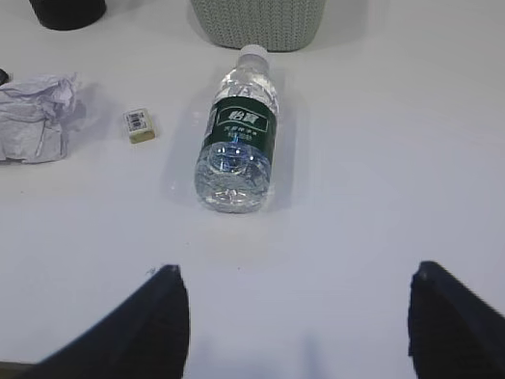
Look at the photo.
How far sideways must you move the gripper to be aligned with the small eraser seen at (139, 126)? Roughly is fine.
0.14 meters to the left
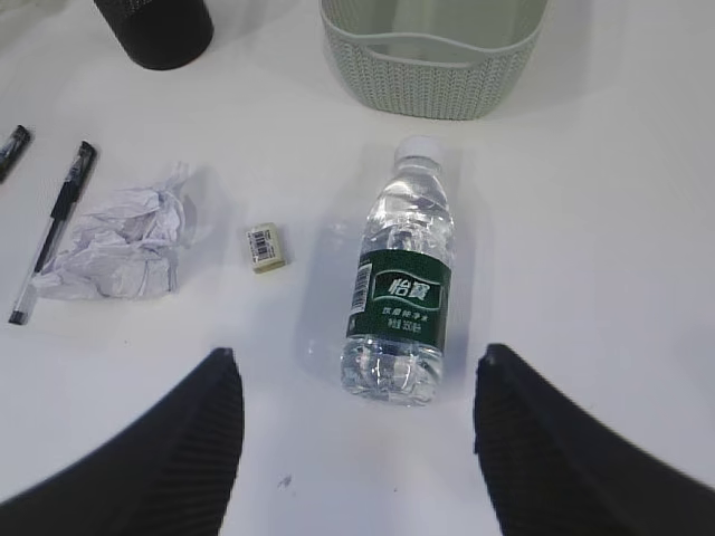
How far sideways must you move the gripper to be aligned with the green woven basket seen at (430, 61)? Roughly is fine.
0.05 meters to the right
